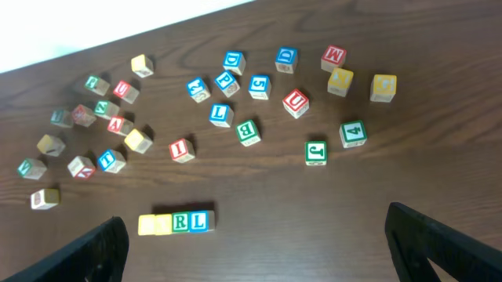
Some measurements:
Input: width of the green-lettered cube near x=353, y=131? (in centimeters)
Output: 3.4 cm.
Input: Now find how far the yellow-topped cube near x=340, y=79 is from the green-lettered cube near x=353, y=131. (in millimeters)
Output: 86 mm.
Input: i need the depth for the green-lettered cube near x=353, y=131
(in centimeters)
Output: 36.5 cm.
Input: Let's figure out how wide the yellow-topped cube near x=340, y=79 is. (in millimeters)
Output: 32 mm.
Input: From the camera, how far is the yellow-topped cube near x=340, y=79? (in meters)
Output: 0.391 m.
